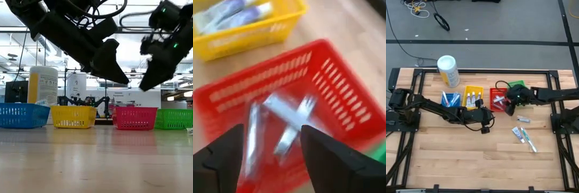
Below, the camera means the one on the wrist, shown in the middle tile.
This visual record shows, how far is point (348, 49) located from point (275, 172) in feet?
0.64

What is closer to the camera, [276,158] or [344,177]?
[344,177]

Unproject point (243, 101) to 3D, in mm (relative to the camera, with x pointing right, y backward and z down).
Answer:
(-53, -211, 6)

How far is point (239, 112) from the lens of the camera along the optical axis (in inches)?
8.39

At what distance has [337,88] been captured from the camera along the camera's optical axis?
0.21 metres

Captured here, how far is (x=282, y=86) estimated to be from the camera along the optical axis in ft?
0.75

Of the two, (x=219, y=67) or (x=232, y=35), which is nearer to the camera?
(x=232, y=35)

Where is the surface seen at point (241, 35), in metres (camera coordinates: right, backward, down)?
(-0.056, -0.212, -0.072)

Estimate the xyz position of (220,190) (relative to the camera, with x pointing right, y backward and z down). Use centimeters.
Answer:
(-2.4, -6.1, 3.3)

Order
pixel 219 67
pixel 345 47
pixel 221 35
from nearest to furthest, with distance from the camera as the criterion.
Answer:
pixel 221 35 → pixel 219 67 → pixel 345 47

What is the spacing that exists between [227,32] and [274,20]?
55 millimetres

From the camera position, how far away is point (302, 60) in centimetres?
21.2

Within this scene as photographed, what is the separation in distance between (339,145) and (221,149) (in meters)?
0.05

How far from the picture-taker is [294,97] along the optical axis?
230mm

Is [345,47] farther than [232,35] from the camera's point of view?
Yes

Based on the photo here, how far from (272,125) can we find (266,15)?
15.6 centimetres

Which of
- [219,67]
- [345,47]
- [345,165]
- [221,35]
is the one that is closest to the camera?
[345,165]

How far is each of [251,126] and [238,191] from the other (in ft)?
0.22

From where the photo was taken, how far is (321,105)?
23.4 cm

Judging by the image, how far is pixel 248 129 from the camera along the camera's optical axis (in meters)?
0.20

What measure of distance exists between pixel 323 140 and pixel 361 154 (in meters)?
0.02

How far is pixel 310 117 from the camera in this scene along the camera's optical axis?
221 millimetres

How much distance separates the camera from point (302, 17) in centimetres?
29.3
